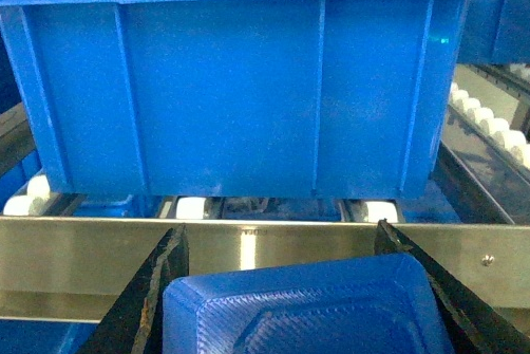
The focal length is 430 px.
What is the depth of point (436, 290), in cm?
7.5
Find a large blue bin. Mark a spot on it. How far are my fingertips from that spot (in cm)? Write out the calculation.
Where the fingertips would meet: pixel (280, 245), depth ≈ 10.0 cm
Large blue bin: pixel (171, 79), depth ≈ 30.1 cm
Ahead = object depth − fingertip depth = 30.1 − 10.0 = 20.1 cm
Right of the fingertips ≈ -6.0 cm
Down from the fingertips ≈ -7.2 cm
Distance = √(ahead² + right² + down²) = √(20.1² + (-6.0)² + (-7.2)²) = 22.2 cm
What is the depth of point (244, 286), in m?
0.066
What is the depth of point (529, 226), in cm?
27.1
